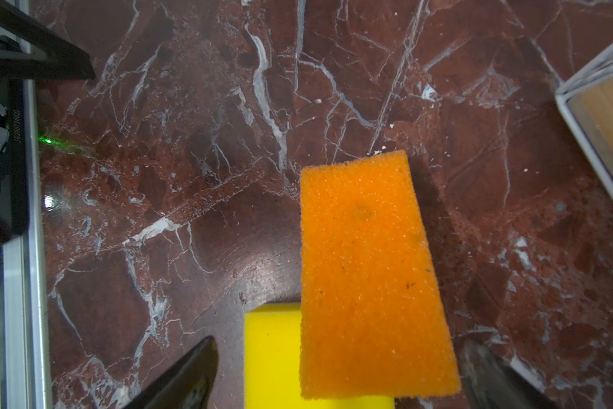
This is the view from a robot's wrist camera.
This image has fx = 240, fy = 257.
how much to nudge the hand left or right for the orange-faced rectangular foam sponge located at (375, 341)
Give it in cm.
Right: 1.9 centimetres
fingertips to the orange-faced rectangular foam sponge located at (375, 341), forward component along the gripper's pointing direction only, in cm?
1.3 centimetres
